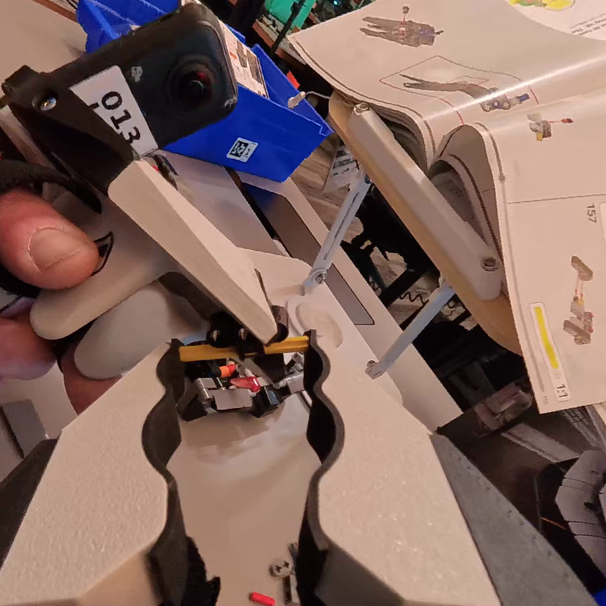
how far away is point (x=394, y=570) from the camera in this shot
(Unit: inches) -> 2.5
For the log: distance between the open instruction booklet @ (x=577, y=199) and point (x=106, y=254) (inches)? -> 12.2
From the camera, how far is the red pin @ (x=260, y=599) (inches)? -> 8.8
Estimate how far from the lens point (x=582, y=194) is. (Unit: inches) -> 13.2
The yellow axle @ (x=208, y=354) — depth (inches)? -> 5.1
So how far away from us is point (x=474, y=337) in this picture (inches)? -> 53.0
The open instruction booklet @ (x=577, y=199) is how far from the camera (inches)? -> 13.1
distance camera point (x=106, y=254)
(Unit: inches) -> 5.2
